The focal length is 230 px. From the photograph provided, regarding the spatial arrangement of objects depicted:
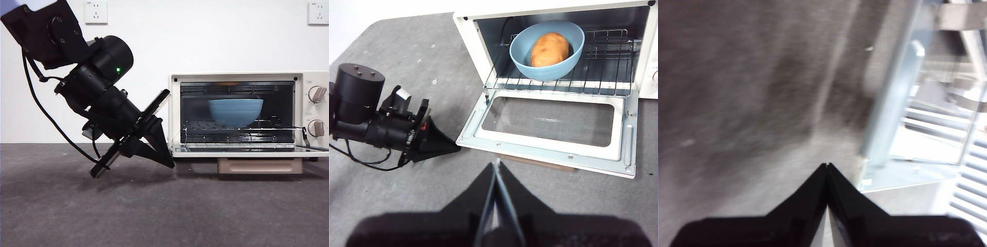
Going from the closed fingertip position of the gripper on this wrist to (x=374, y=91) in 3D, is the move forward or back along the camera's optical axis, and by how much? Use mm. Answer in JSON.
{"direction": "forward", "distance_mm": 193}

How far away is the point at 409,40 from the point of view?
0.799 meters

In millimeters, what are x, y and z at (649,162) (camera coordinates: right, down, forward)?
(233, 61, 359)

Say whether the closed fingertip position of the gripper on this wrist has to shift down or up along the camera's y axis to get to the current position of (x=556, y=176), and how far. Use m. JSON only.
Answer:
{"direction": "down", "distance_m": 0.063}

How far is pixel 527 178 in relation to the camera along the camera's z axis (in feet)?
1.301

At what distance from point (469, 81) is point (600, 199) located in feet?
1.299

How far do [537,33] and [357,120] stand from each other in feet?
1.044

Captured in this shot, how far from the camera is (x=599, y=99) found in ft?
1.405

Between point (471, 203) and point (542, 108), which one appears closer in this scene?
point (471, 203)

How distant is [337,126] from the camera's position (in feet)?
1.086

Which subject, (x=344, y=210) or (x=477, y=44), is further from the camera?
(x=344, y=210)

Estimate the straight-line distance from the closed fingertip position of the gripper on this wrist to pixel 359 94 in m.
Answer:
0.268

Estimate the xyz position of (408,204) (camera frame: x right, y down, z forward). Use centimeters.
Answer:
(-16.3, 15.0, 42.6)

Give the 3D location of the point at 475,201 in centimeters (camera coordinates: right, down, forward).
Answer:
(-0.8, 2.9, 8.6)

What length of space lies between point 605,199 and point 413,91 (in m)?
0.516

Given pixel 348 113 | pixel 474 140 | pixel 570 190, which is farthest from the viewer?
pixel 474 140

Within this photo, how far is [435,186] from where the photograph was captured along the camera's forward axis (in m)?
0.434

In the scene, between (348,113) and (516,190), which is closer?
(516,190)

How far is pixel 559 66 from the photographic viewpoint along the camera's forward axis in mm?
352

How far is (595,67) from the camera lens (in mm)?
425

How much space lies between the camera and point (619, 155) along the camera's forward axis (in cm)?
35.6

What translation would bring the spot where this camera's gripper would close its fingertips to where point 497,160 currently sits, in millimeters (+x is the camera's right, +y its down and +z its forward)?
(1, 44, 297)

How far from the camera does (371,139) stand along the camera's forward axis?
0.351 metres

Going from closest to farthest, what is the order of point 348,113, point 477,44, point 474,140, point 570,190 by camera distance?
point 348,113 → point 570,190 → point 477,44 → point 474,140

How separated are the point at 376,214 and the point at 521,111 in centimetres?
34.0

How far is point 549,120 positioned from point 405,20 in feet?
2.476

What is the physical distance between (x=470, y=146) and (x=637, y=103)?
0.302 meters
